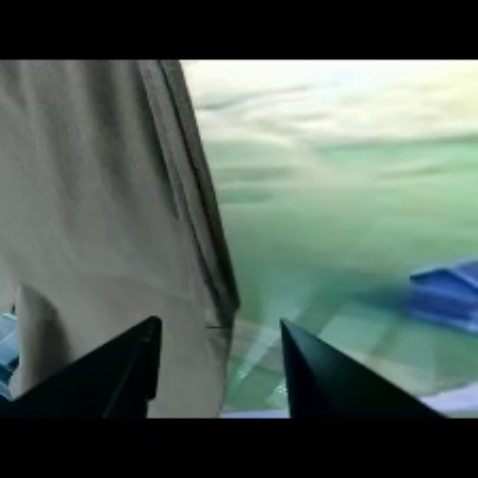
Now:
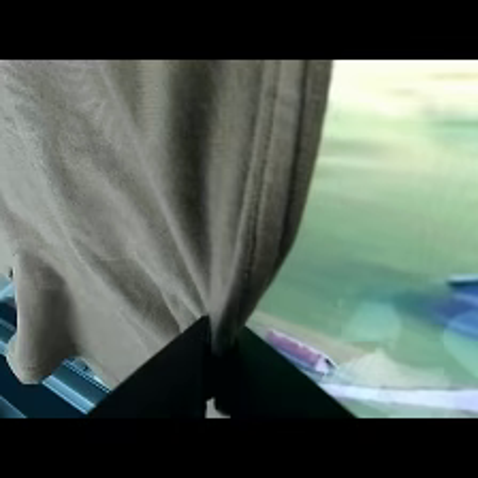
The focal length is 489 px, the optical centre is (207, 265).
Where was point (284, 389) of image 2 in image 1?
on the gripper
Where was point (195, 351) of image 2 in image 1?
on the gripper
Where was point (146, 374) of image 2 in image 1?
on the gripper
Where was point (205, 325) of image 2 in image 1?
on the gripper
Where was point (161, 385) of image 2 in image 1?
on the gripper
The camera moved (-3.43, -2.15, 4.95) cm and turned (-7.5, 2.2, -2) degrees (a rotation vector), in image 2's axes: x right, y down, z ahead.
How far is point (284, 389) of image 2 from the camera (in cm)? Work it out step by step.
In image 1: it moves with the camera, so can't triangulate
Depth by eye ≈ 10.7 cm
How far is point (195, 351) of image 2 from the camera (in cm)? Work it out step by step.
In image 1: it moves with the camera, so can't triangulate
Depth by eye ≈ 13.3 cm
